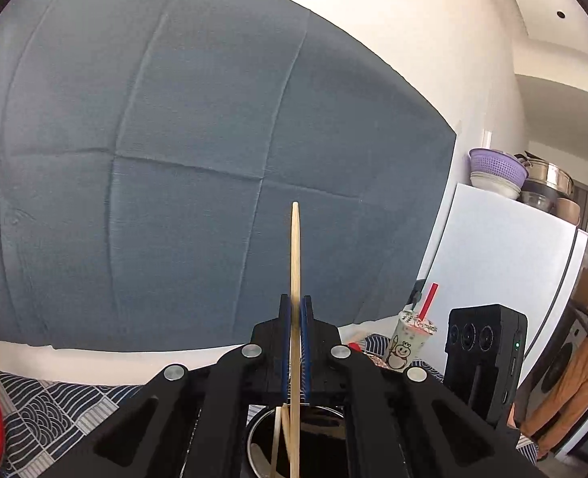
what's the gap in depth from the spot at pixel (x=239, y=163) to the spot at pixel (x=489, y=124)
A. 400 millimeters B. 664 millimeters
Answer: A
Compare the depth of the spot at pixel (x=146, y=151) and the spot at pixel (x=228, y=168); which is closer to the camera?
A. the spot at pixel (x=146, y=151) B. the spot at pixel (x=228, y=168)
Answer: A
Depth to the spot at pixel (x=416, y=208), please.
A. 1210 millimeters B. 581 millimeters C. 2519 millimeters
Answer: B
Range to the spot at pixel (x=217, y=41)?
A. 115 millimeters B. 234 millimeters C. 56 millimeters D. 480 millimeters
Answer: B
What's the distance from my viewpoint to the spot at pixel (x=266, y=165)?
A. 200 millimeters B. 71 millimeters C. 338 millimeters D. 119 millimeters
Answer: C
